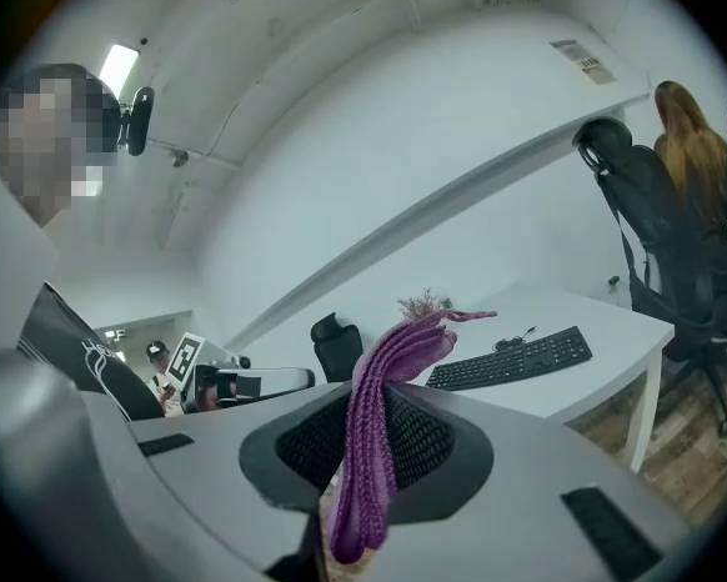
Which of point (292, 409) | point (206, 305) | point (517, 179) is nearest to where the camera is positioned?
point (292, 409)

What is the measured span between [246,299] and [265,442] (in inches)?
85.10

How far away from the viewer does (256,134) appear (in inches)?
57.89

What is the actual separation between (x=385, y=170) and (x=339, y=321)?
117.9 cm

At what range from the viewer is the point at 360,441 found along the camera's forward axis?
7.9 cm

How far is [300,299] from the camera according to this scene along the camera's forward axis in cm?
169.8

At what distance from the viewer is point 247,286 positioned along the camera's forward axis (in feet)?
5.904

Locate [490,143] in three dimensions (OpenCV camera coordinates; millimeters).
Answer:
(754, -901, 831)

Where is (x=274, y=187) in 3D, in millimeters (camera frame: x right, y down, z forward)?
(-816, -934, 1518)

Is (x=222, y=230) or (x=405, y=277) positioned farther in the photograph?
(x=222, y=230)

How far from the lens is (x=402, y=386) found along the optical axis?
9.2cm

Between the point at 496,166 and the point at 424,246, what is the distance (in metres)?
0.724

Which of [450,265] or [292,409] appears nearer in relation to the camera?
[292,409]

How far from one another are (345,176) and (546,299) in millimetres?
1375

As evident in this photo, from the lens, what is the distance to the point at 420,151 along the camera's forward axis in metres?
1.013

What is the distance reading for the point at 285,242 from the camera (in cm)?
151.9

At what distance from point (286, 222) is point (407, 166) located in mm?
1044

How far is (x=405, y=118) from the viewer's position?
3.319 ft

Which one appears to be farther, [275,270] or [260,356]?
[260,356]

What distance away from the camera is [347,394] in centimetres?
9.0

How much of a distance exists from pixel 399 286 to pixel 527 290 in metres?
0.791

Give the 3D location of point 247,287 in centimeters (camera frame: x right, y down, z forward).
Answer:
(-119.8, -3.4, 180.2)

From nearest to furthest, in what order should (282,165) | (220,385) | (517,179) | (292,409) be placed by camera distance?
1. (292,409)
2. (220,385)
3. (517,179)
4. (282,165)
